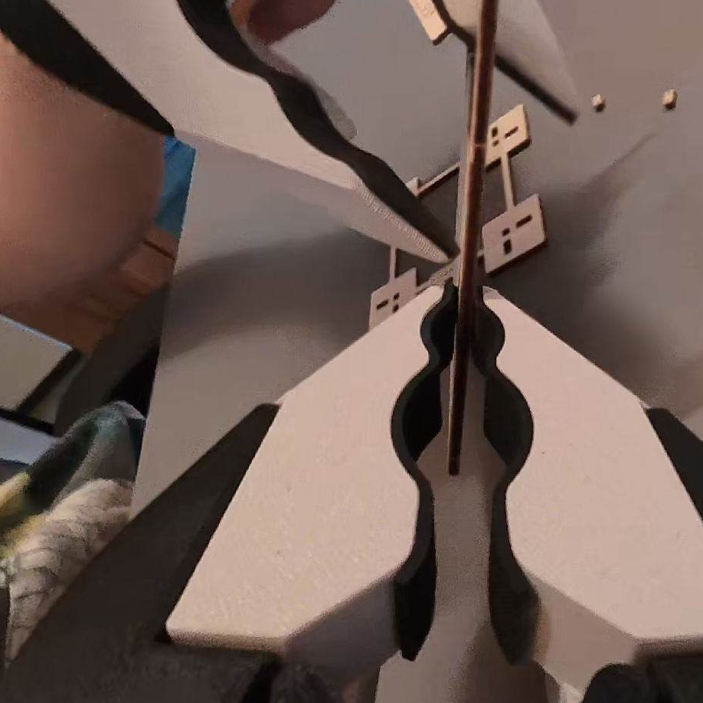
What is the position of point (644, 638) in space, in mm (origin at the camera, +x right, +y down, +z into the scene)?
(30, 29, 59)

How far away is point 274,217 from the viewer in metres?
0.40

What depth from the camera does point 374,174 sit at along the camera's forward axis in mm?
126

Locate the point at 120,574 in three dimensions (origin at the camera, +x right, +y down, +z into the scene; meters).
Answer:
(-0.025, 0.025, 0.076)

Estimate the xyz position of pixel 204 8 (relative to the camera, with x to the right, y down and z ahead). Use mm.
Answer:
(-29, -72, 136)

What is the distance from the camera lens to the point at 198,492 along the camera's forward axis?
8.5cm

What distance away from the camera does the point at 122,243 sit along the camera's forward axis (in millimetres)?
394

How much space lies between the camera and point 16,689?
0.07 m

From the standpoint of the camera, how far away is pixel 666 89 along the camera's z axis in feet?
0.63

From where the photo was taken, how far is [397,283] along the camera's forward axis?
258 millimetres

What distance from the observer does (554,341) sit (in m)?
0.10

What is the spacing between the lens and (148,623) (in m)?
0.07
